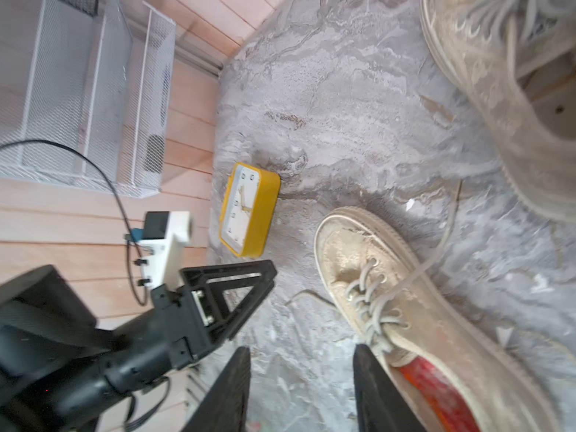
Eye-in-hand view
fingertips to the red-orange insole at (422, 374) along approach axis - 7.3 cm
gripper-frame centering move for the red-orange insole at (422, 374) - Right by 10.2 cm, down by 12.0 cm
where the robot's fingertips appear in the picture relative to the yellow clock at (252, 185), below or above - Below
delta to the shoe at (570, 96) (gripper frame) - Right by 18.7 cm, up by 8.2 cm, forward by 13.1 cm
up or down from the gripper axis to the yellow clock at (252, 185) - Down
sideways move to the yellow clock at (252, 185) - Left by 9.5 cm
